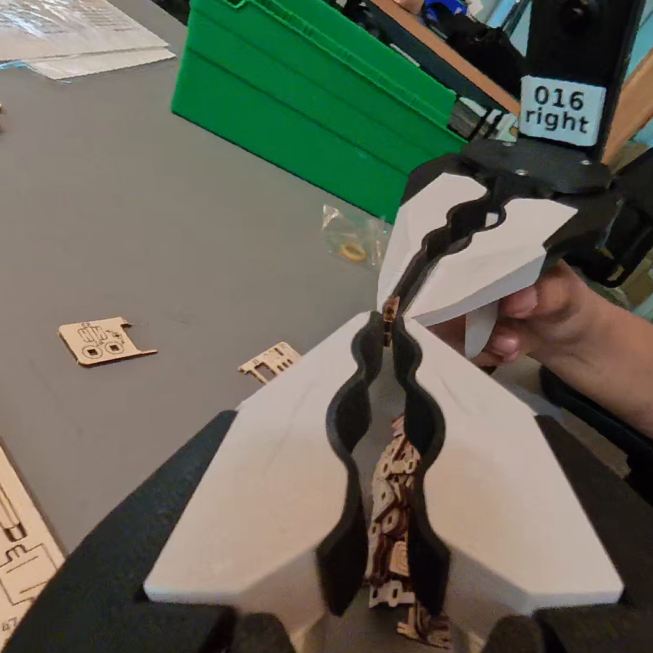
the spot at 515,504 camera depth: 7.1 cm
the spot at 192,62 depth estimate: 39.9 cm
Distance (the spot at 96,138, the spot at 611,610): 36.7 cm
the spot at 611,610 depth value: 5.5 cm
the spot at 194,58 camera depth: 39.7 cm
